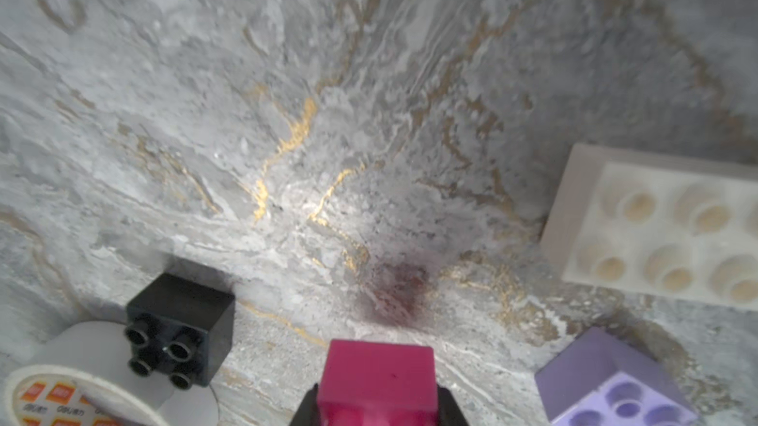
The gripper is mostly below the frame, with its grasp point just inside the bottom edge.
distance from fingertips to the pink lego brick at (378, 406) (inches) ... 0.5
